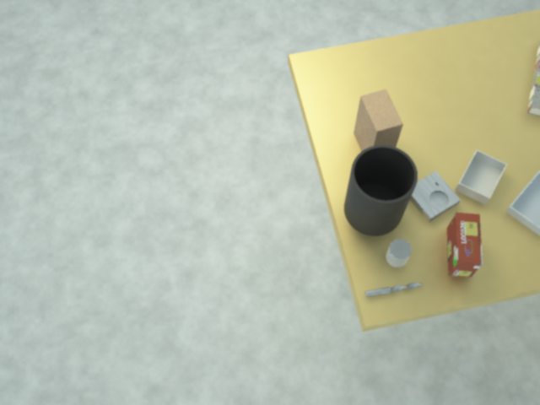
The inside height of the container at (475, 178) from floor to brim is 2.5 cm.
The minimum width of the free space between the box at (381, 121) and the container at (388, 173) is 3.3 cm.
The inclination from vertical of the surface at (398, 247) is 90°.
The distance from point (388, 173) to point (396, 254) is 14.5 cm.
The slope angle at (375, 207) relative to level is 90°.
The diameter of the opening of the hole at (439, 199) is 3.4 cm.
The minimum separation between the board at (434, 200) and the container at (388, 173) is 1.4 cm.
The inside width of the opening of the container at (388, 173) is 9.6 cm.
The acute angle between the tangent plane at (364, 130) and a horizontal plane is 90°.
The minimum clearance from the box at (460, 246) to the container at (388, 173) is 7.9 cm.
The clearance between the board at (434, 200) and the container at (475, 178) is 1.2 cm.
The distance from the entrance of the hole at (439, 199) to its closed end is 0.7 cm.
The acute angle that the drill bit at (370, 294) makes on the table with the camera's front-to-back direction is 82°.
